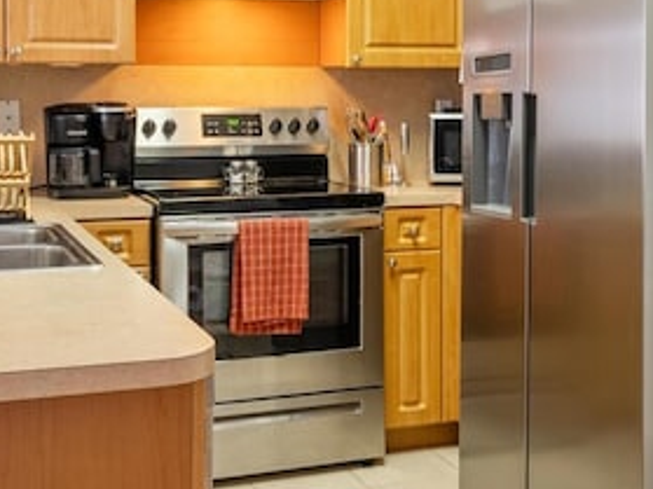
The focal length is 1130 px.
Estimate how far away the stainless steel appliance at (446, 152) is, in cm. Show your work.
Edge pixels: (445, 112), (445, 184)
Real span ≈ 28.4 cm
Span in pixels = 184 − 112 = 72 px
Distance = focal length × real span ÷ span in pixels = 1130 × 28.4 ÷ 72 = 445.7 cm
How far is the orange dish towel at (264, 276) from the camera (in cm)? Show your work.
Edge pixels: (268, 217), (268, 335)
Real span ≈ 38.5 cm
Span in pixels = 335 − 217 = 118 px
Distance = focal length × real span ÷ span in pixels = 1130 × 38.5 ÷ 118 = 368.7 cm
